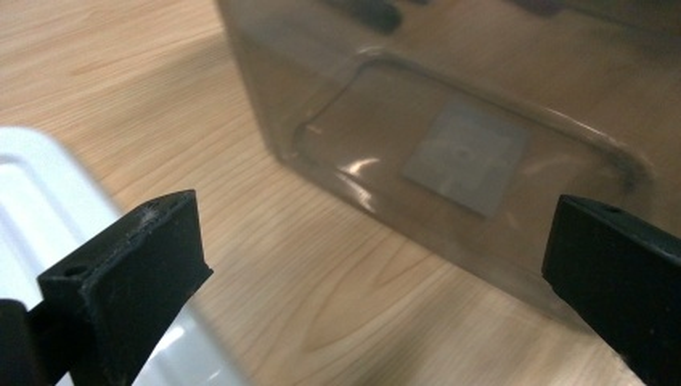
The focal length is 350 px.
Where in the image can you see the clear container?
[450,153]

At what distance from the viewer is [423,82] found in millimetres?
231

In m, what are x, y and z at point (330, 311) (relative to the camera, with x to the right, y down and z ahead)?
(-0.004, 0.050, 0.147)

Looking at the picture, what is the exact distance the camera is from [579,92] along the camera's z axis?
9.15 inches

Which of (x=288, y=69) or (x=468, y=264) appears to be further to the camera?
(x=288, y=69)

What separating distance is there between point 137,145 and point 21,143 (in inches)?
2.05

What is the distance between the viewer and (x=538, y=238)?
171 mm

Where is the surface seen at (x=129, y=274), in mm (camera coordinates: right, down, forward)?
(-37, 14, 60)

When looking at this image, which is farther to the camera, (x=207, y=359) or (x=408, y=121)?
(x=408, y=121)

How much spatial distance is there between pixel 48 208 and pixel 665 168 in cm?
32.9

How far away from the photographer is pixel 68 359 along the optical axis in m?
0.054

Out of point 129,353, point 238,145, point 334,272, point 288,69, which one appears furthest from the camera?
point 288,69

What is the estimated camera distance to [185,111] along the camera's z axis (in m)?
0.206

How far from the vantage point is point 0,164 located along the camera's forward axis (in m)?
0.176

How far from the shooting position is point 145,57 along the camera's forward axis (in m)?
0.233

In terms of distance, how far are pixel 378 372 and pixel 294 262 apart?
5.7 centimetres

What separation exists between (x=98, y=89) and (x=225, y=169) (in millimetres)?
107

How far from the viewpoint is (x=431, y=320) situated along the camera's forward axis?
0.148m
